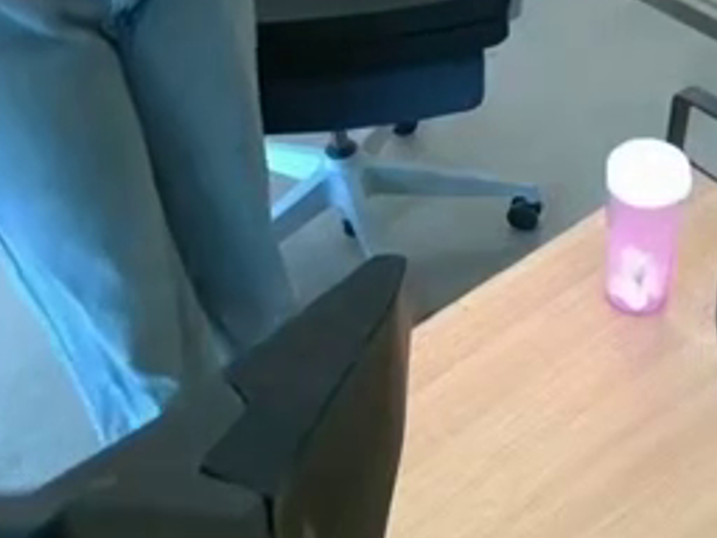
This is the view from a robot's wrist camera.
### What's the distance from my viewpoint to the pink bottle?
about 28.9 centimeters

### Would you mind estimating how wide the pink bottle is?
about 2.3 centimeters

